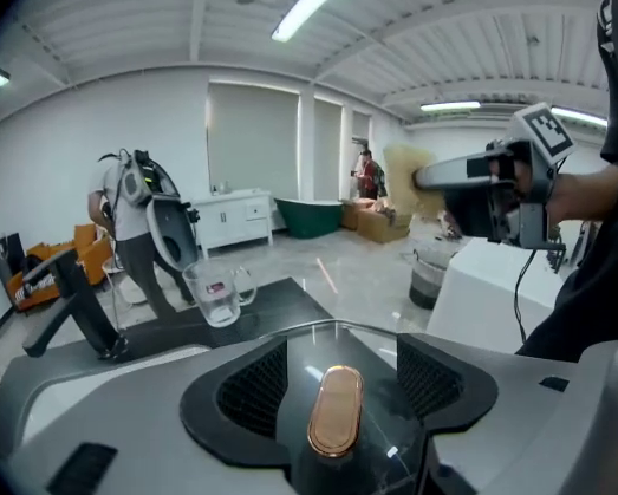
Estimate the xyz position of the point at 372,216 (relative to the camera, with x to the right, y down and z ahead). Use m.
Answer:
(1.011, -0.499, 2.711)

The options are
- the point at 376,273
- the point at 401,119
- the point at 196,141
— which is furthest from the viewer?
the point at 401,119

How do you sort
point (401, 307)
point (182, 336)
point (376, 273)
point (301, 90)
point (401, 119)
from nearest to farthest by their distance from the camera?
1. point (182, 336)
2. point (401, 307)
3. point (376, 273)
4. point (301, 90)
5. point (401, 119)

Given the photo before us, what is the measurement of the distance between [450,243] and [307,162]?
117.63 inches

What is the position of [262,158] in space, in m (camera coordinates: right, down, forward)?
(-0.800, -1.469, 2.833)

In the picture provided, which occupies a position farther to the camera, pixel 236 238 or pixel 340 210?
pixel 340 210

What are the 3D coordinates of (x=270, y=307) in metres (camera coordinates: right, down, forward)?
(-0.076, 0.114, 0.333)

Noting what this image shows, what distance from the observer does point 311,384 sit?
183mm

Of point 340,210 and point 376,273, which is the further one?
point 340,210

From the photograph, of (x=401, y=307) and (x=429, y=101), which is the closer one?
(x=401, y=307)

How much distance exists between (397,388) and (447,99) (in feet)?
15.278

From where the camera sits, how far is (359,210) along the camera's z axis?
9.620 ft

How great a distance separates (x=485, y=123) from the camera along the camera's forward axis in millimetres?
2230

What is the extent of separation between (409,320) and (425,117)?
5.135 meters

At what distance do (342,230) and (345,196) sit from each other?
1.011 m

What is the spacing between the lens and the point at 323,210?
113.58 inches

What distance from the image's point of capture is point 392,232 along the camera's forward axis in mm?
2668

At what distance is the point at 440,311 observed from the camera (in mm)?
883

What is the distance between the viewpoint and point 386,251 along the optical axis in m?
2.379

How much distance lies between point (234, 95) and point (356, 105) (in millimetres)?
2439

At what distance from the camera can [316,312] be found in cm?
31.2

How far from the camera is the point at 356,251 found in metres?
2.424

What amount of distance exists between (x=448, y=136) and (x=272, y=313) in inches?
210.77
